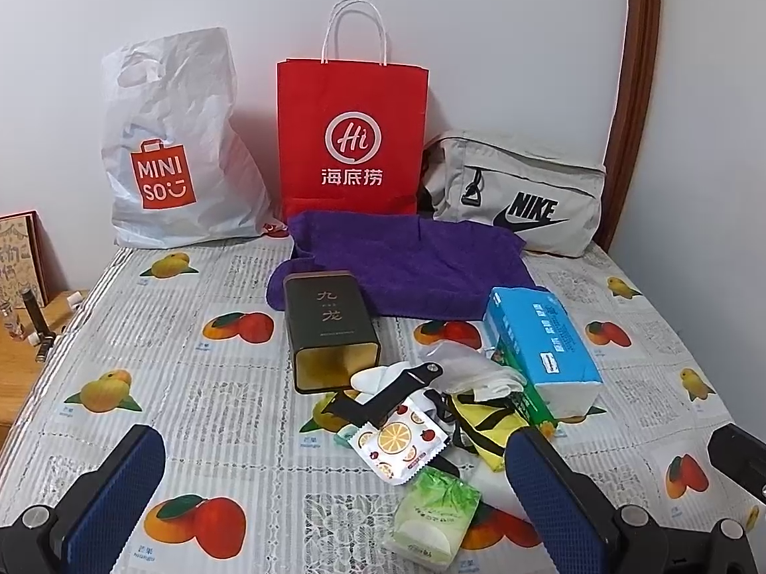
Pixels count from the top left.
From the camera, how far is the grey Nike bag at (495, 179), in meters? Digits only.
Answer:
0.612
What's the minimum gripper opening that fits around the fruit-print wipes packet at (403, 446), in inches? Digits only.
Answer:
2.6
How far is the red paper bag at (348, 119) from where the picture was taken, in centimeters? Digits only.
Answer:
56.4
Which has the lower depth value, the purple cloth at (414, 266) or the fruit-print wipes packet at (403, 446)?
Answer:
fruit-print wipes packet
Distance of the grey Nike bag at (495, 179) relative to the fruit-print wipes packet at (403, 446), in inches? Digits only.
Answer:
19.1
